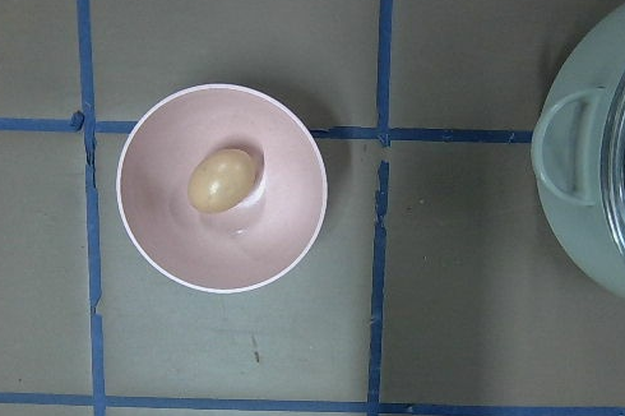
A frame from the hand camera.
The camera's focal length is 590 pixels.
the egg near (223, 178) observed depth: 44.4 cm
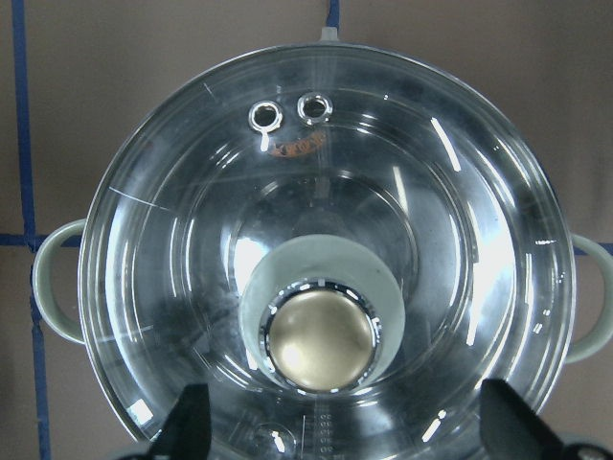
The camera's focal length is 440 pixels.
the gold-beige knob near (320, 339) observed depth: 15.6 cm
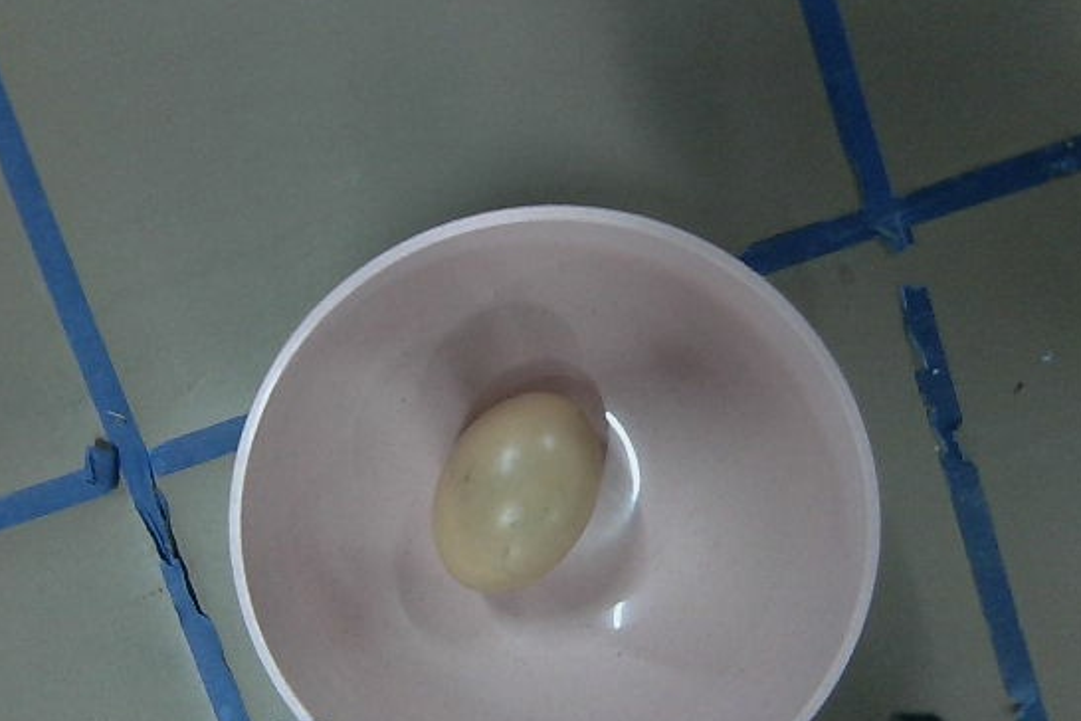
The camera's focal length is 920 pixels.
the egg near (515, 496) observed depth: 23.8 cm
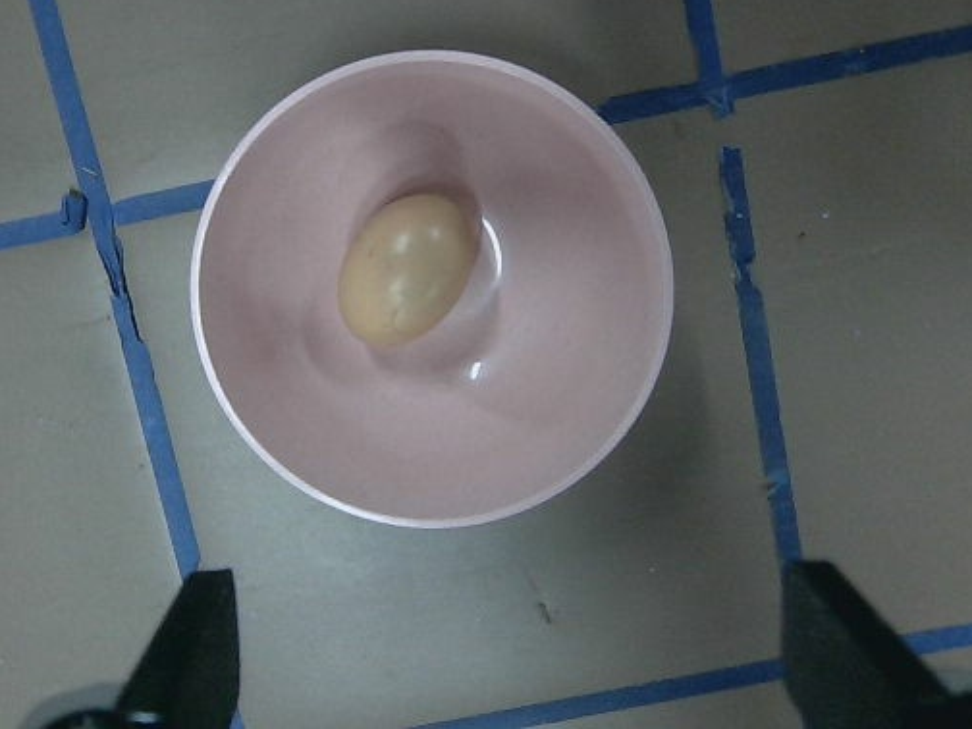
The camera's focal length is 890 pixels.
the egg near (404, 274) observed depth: 30.3 cm
